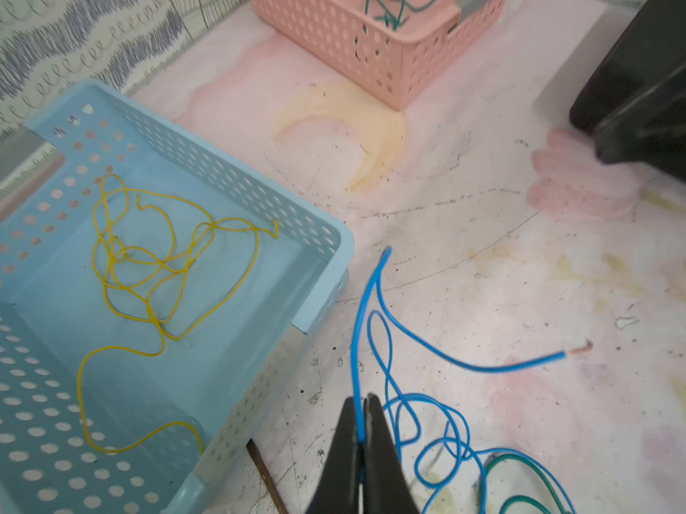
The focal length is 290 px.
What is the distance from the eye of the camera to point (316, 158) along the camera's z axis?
0.309 meters

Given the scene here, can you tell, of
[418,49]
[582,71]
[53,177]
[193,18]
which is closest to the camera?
[418,49]

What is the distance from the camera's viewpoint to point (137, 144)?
317 millimetres

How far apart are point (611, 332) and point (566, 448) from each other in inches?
3.55

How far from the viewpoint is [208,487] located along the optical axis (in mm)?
149

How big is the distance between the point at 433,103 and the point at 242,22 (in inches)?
11.79

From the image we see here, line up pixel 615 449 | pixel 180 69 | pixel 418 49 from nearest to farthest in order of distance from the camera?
1. pixel 615 449
2. pixel 418 49
3. pixel 180 69

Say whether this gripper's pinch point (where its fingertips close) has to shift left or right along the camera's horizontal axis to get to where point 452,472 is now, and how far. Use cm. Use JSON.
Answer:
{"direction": "right", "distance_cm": 7.0}

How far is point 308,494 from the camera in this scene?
8.23 inches

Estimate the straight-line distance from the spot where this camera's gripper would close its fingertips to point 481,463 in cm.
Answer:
16.3

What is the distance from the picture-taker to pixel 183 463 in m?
0.224

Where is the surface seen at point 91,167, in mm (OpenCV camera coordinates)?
(-244, -82, 296)

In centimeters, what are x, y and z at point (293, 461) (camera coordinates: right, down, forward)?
(-3.5, 14.0, 21.7)

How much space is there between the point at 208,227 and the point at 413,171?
0.692 feet

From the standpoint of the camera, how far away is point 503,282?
0.238 m

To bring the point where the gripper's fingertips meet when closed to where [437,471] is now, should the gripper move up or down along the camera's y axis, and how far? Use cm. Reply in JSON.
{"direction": "down", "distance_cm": 9.2}

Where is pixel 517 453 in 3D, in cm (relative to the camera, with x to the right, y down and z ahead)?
(12.2, 12.8, 19.7)

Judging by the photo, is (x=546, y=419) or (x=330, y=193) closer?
(x=546, y=419)

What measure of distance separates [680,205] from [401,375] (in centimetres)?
28.6

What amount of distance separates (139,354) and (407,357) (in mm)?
226

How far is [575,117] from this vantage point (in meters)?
0.270

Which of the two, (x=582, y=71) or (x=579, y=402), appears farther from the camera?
(x=582, y=71)

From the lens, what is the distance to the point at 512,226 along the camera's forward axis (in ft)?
0.830

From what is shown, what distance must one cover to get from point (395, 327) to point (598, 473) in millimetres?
161

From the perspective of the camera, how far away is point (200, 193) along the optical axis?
30.7 cm

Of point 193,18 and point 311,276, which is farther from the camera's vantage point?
point 193,18

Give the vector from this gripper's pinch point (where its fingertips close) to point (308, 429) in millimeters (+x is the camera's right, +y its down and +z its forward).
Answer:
(-32, 74, 127)
